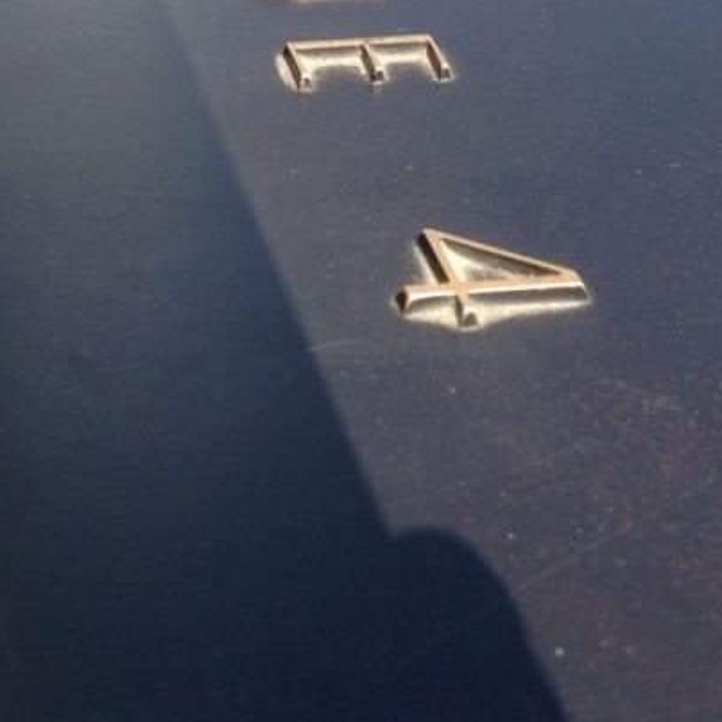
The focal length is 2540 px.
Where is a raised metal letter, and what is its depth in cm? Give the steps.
Pixel: (488, 285)
Endpoints: (402, 289), (586, 289)
Apparent size = 586 - 402 = 184 px
Physical size ~ 4.3 cm
Distance from the camera = focal length * physical size / apparent size = 2540 * 4.3 / 184 = 59.4 cm
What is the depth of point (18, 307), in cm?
58.9
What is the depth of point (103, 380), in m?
0.578
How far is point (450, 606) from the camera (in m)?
0.552
